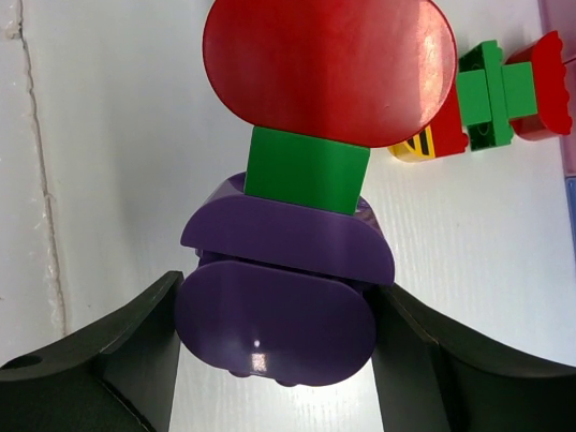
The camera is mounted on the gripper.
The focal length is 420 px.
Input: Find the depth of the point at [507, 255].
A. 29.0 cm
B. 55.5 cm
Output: A.
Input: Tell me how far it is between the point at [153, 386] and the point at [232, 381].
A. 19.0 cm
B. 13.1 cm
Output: A.
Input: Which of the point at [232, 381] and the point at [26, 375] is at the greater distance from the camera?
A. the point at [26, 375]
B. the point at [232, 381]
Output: B.
